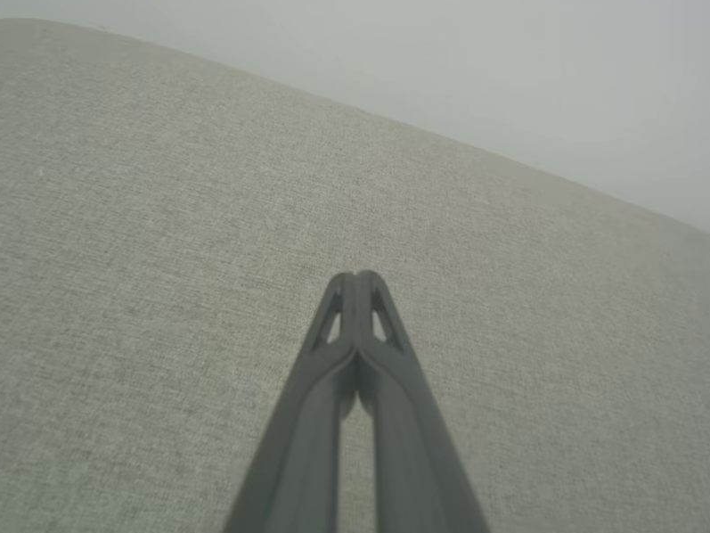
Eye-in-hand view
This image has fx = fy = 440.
Input: From the camera's viewpoint, is the point at 674,401 closer in than the point at 705,36? Return a boolean.
Output: True
Input: Given the point at 370,28 and the point at 160,98, return the one farther from the camera. Reply in plain English.
Output: The more distant is the point at 370,28.
Input: From the point at 160,98, how far is the point at 370,28? Reply in plain English.
Output: About 32.2 cm apart.
Input: From this vantage point, how far off is the point at 565,135? Reply in plain English.
Output: The depth is 61.0 cm.
Input: quick q: the point at 540,34 farther from cam than the point at 337,239? Return a boolean.
Output: True
Input: Measure the straight-line distance from the point at 540,34 to the point at 565,135. Reply in plain English.
Output: I'd say 15.0 cm.
Input: Between the point at 705,36 and the point at 337,239, what's the distance? Reply in plain English.
Output: Approximately 58.0 cm.
